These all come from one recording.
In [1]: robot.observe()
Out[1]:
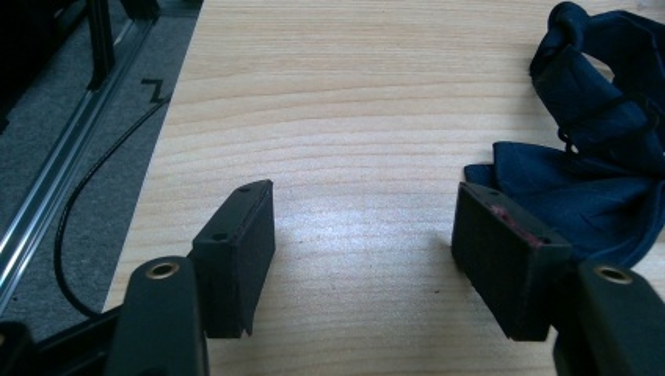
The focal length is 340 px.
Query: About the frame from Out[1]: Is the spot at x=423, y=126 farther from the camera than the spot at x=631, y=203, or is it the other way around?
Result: spot at x=423, y=126
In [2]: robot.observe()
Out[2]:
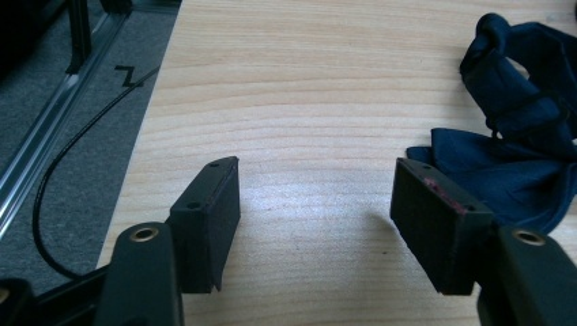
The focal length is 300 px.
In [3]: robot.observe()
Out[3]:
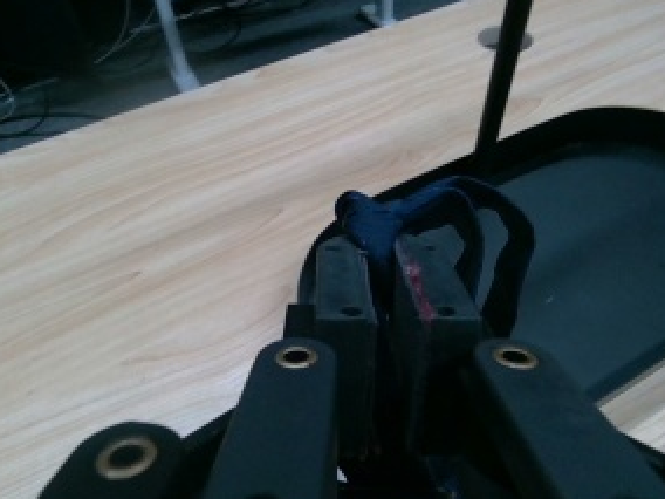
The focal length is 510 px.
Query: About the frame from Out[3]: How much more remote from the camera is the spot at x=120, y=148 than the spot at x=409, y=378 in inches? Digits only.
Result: 11.9
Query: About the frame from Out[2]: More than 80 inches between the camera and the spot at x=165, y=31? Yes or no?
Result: No.
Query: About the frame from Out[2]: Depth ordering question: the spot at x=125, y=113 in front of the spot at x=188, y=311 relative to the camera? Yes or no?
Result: No.
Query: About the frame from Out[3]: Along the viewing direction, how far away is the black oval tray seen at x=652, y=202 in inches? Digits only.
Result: 12.6
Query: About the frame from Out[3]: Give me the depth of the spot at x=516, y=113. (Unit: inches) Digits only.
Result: 15.4
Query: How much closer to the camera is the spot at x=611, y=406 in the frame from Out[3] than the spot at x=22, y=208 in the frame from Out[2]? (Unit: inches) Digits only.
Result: 19.2
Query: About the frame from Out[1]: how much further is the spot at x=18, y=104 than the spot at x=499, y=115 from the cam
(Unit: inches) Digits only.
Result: 31.8
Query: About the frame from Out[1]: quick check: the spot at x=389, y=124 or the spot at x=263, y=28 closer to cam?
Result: spot at x=389, y=124
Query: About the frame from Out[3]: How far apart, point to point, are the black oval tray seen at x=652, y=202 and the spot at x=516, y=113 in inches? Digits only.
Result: 4.7
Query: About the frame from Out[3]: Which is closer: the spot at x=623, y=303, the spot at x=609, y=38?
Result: spot at x=623, y=303
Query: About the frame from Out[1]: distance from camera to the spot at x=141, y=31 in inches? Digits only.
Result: 43.5
